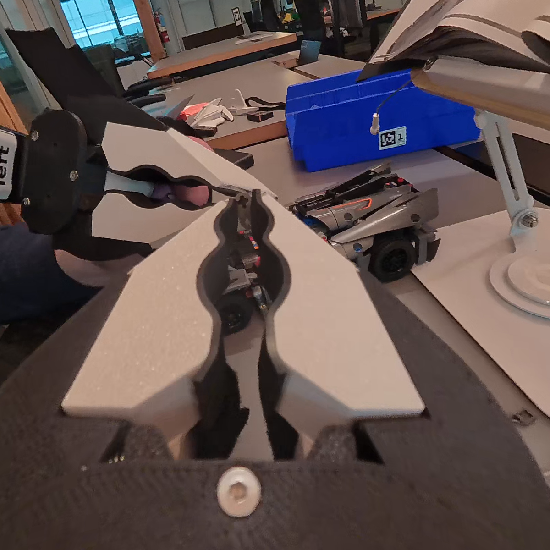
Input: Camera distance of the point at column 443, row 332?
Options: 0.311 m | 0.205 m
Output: 0.311 m
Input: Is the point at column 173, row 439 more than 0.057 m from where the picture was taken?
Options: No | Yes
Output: Yes
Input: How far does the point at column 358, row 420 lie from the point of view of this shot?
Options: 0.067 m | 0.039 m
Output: 0.067 m
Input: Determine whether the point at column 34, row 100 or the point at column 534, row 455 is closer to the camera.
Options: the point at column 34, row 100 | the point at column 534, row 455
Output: the point at column 534, row 455
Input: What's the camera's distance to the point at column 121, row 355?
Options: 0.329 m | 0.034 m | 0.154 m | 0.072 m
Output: 0.072 m
